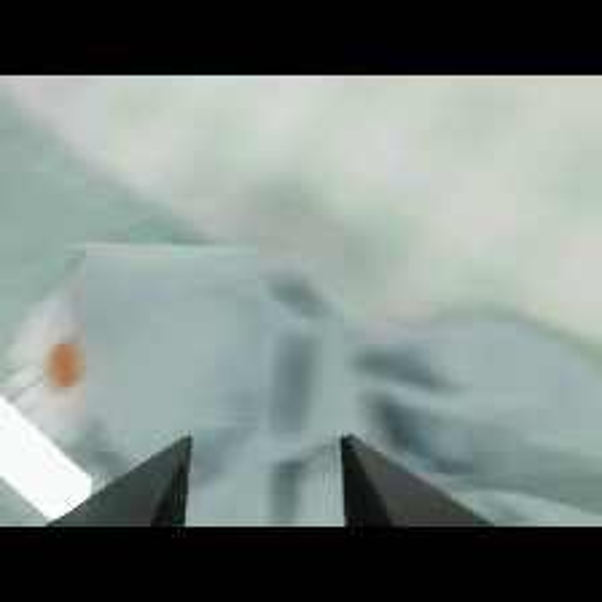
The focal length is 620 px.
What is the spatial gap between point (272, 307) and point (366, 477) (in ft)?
0.879

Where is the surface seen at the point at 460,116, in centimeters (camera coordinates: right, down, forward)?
(11.7, -12.7, 36.1)

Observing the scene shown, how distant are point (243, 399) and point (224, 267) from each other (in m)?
0.095

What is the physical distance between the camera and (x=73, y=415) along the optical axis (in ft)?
1.659

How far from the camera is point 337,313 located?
0.404 meters

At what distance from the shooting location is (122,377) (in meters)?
0.485

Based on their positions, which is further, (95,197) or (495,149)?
(95,197)

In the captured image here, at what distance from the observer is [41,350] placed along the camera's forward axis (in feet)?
1.707

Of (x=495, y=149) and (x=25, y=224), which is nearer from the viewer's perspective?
(x=495, y=149)

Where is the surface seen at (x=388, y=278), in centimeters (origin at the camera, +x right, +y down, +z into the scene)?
(8.0, -3.5, 38.6)

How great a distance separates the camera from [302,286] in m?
0.415

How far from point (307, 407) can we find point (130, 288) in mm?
172

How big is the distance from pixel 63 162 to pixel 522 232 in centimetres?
36.6

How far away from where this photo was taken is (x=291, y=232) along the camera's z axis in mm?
415

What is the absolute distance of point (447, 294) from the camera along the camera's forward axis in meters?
0.370

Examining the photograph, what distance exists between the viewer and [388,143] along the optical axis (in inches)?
15.05

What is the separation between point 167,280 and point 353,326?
15.0cm

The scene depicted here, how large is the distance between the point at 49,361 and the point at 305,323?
0.233 metres

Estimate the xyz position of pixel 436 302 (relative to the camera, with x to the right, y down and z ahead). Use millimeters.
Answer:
(106, -19, 373)

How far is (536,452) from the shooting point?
0.349 metres
